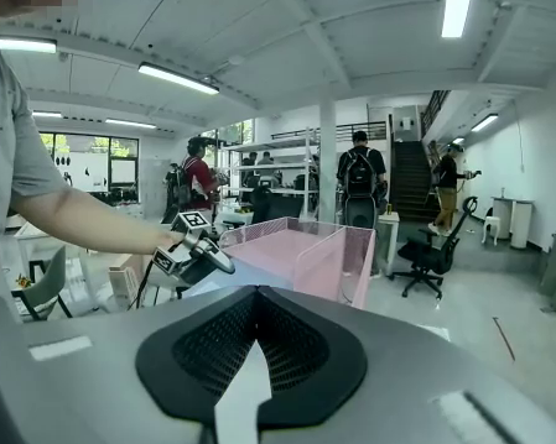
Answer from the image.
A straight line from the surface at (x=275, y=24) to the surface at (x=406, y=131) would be 838.0 cm long.
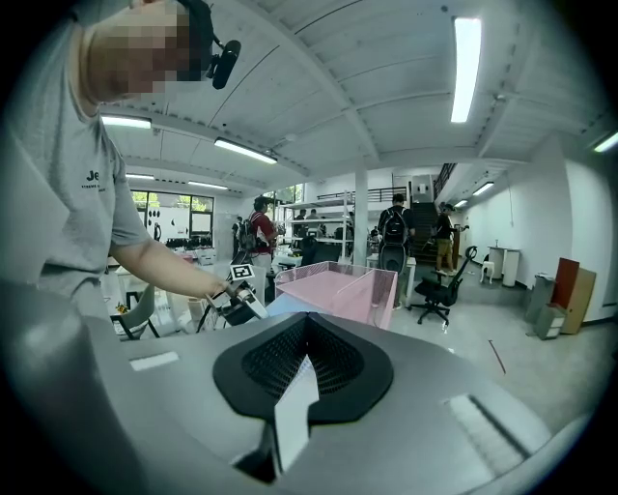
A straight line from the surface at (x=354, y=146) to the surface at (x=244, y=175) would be 331.8 cm long.
